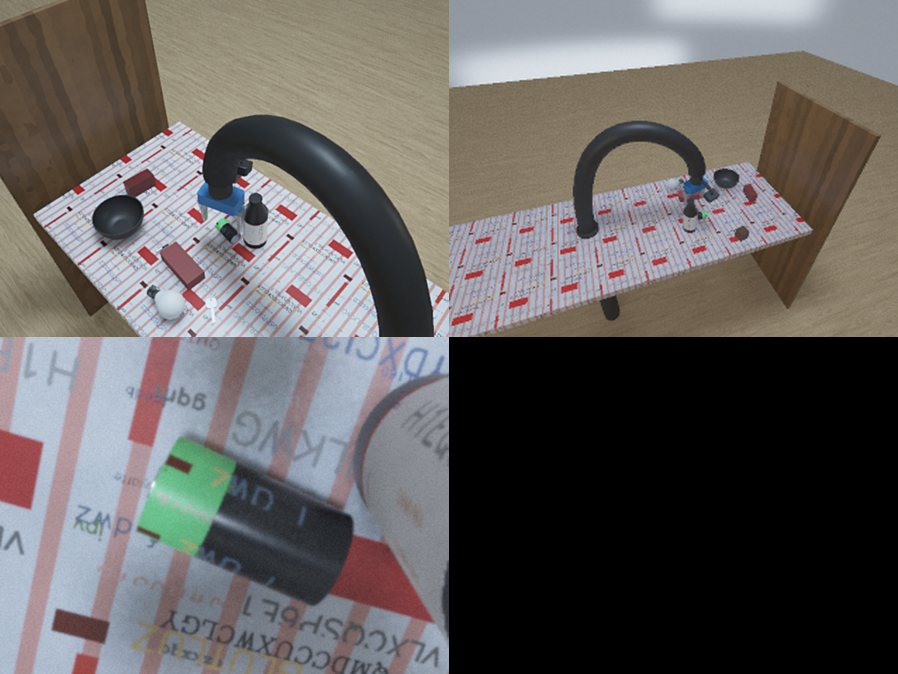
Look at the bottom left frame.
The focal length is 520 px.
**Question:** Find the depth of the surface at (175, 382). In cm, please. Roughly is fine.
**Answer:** Approximately 17 centimetres.

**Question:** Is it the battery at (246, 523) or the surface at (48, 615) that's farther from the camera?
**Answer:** The surface at (48, 615), I'd say.

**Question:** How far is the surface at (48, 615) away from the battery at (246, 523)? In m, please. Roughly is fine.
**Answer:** 0.10 metres

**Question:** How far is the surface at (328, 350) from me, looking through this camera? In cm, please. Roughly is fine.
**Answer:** About 16 centimetres from the camera.

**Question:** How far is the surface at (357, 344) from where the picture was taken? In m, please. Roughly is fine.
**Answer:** It's about 0.16 metres away.

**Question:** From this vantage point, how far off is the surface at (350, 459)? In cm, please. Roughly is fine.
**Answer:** The depth is 17 centimetres.

